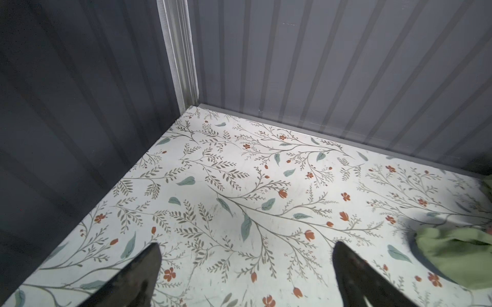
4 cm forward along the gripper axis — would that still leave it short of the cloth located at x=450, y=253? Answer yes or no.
Yes

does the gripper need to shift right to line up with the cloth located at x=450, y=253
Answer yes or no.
Yes

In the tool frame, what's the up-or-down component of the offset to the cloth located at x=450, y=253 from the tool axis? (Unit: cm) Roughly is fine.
Moving 13 cm down aligns it.

